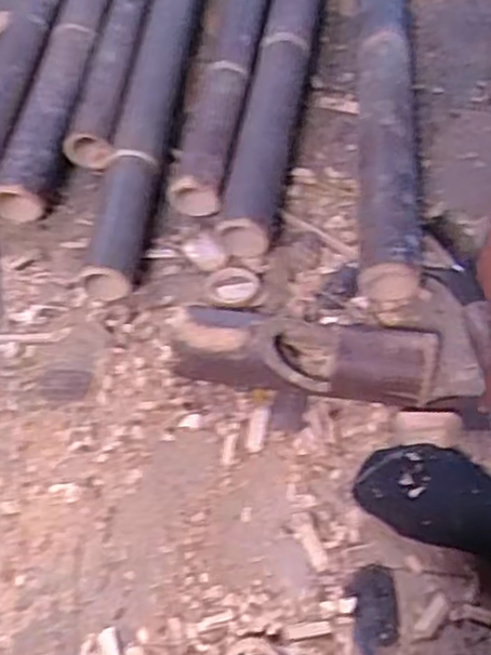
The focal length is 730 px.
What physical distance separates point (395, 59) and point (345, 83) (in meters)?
0.13

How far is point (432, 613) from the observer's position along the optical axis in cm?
68.4

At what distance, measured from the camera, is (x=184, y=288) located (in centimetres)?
90.0

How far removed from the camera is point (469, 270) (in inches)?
34.91

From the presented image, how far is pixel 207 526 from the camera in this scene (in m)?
0.75

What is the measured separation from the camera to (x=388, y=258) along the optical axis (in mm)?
812

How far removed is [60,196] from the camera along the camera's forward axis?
3.253ft

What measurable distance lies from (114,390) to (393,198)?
1.281 feet

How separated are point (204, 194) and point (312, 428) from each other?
32.7 cm

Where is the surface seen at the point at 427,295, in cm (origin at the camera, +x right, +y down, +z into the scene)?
(21.5, -3.8, 85.8)

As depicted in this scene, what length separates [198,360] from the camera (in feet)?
2.62

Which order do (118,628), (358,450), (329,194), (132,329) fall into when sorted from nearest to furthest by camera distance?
(118,628) < (358,450) < (132,329) < (329,194)

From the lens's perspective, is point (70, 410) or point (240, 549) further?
point (70, 410)

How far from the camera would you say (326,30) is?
1118mm

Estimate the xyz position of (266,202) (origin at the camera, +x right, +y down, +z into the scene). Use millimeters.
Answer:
(28, -162, 948)

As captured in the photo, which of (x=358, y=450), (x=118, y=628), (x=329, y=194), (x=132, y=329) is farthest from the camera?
(x=329, y=194)

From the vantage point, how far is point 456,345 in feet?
2.71

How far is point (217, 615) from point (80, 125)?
0.66 metres

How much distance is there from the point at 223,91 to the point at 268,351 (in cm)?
39.8

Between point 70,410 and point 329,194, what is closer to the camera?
point 70,410

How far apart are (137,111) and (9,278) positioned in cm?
31.0

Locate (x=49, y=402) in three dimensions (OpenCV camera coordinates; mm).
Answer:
(-217, 83, 826)
